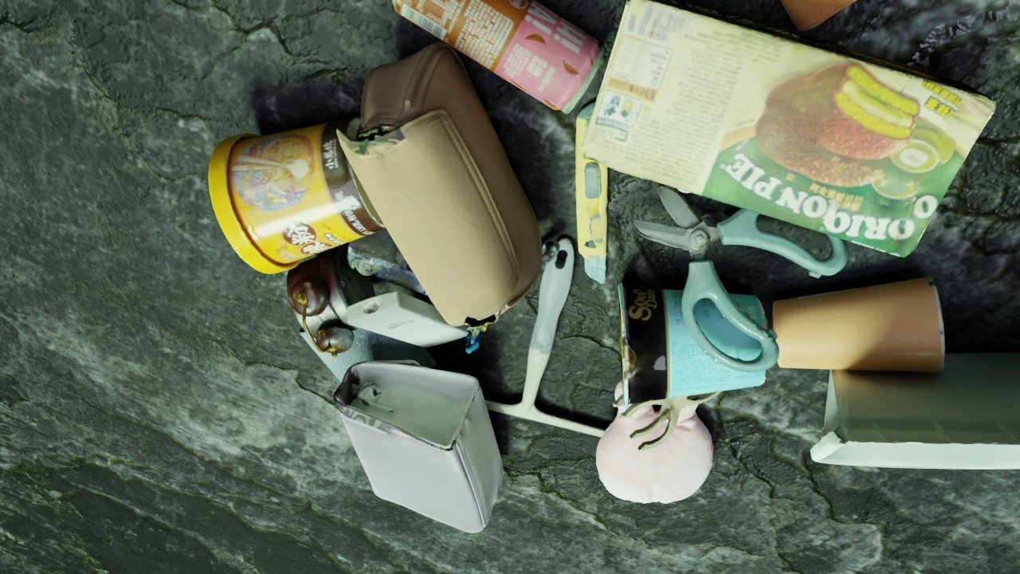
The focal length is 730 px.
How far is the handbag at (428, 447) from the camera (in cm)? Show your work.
Edge pixels: (418, 364), (419, 513)
Real span parallel to the image plane ≈ 15.7 cm
Span in pixels = √((419 − 418)² + (513 − 364)²) = 149 px
Distance = focal length × real span ÷ span in pixels = 730 × 15.7 ÷ 149 = 76.9 cm
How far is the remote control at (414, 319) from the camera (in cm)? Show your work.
Edge pixels: (356, 303), (466, 336)
Real span parallel to the image plane ≈ 10.7 cm
Span in pixels = √((466 − 356)² + (336 − 303)²) = 115 px
Distance = focal length × real span ÷ span in pixels = 730 × 10.7 ÷ 115 = 67.9 cm
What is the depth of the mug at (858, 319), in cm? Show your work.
Edge pixels: (776, 336), (943, 324)
Real span parallel to the image plane ≈ 14.0 cm
Span in pixels = √((943 − 776)² + (336 − 324)²) = 167 px
Distance = focal length × real span ÷ span in pixels = 730 × 14.0 ÷ 167 = 61.2 cm
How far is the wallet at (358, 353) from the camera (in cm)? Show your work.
Edge pixels: (299, 332), (434, 365)
Real span parallel to the image plane ≈ 14.7 cm
Span in pixels = √((434 − 299)² + (365 − 332)²) = 139 px
Distance = focal length × real span ÷ span in pixels = 730 × 14.7 ÷ 139 = 77.2 cm
